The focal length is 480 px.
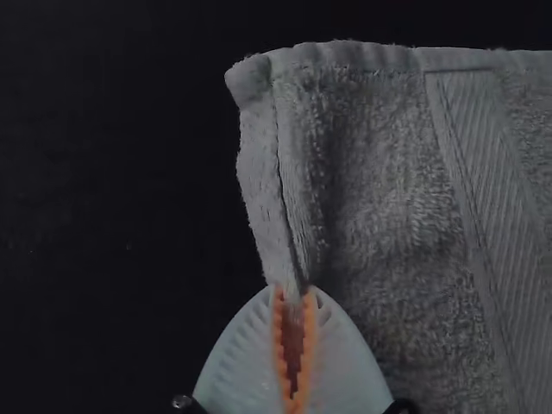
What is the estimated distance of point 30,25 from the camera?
0.163 m

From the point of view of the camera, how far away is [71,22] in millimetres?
166
